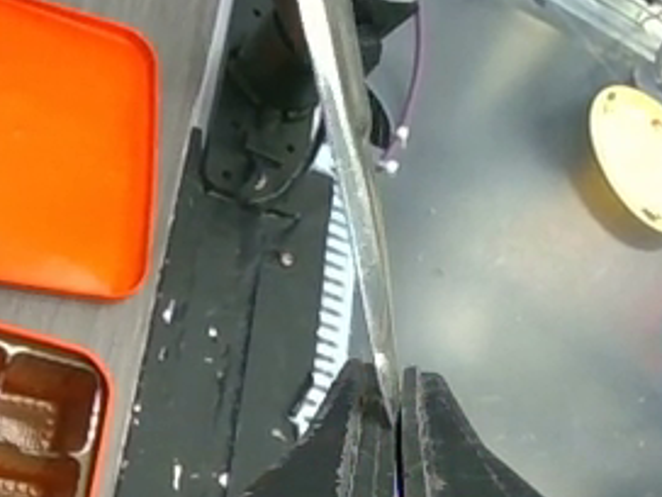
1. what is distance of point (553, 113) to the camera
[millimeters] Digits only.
836
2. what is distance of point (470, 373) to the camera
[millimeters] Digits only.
658
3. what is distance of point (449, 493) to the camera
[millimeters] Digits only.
89
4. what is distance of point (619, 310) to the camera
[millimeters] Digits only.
770
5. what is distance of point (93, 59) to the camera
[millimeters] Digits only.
599
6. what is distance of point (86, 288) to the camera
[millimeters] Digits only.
535
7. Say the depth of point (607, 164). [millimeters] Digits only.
826
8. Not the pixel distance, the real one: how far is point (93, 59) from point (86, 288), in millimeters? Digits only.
152
